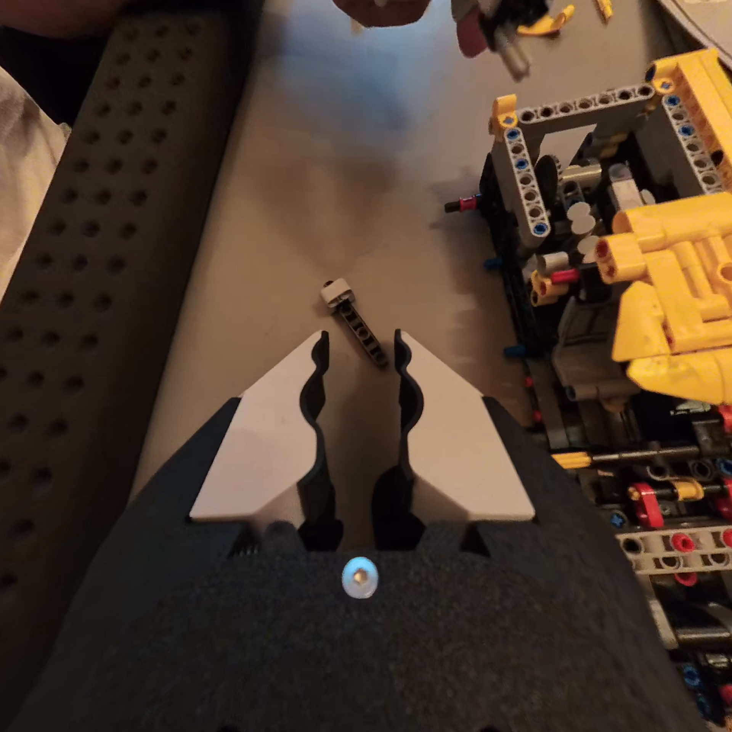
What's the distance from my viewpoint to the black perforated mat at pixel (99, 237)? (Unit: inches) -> 7
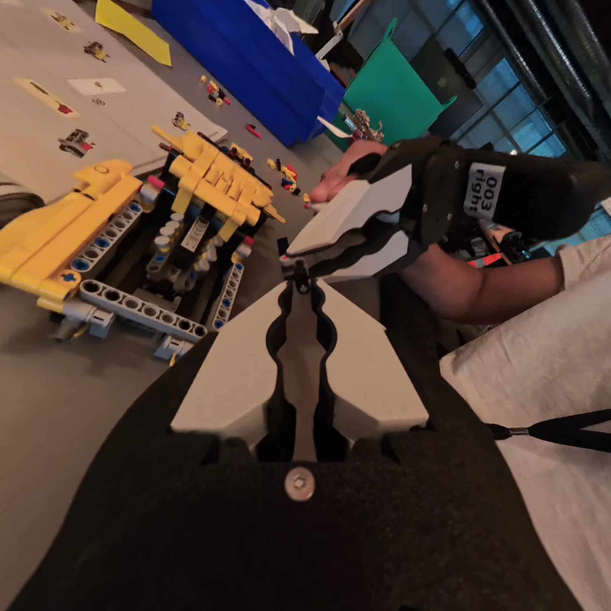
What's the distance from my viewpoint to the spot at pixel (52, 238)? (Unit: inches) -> 4
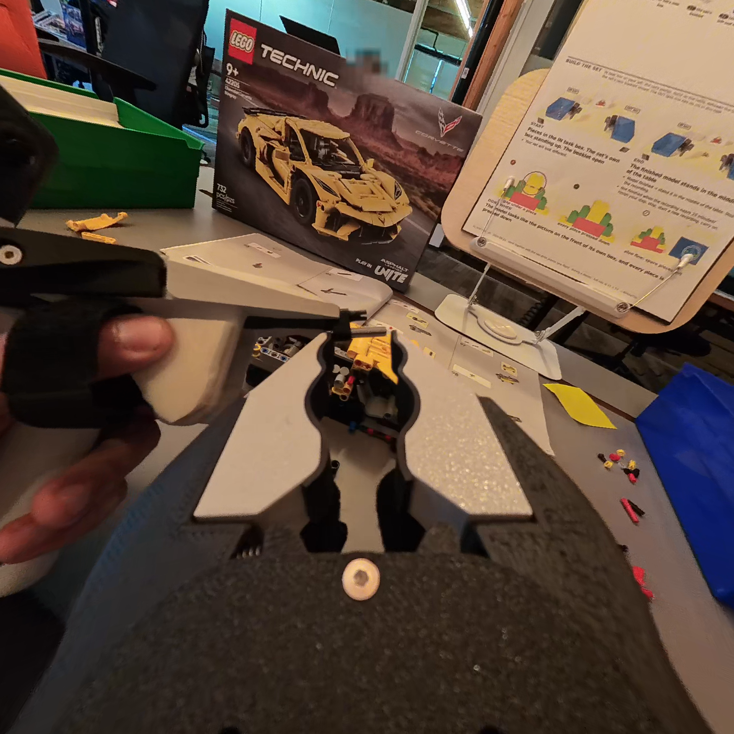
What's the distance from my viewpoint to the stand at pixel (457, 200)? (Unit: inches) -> 17
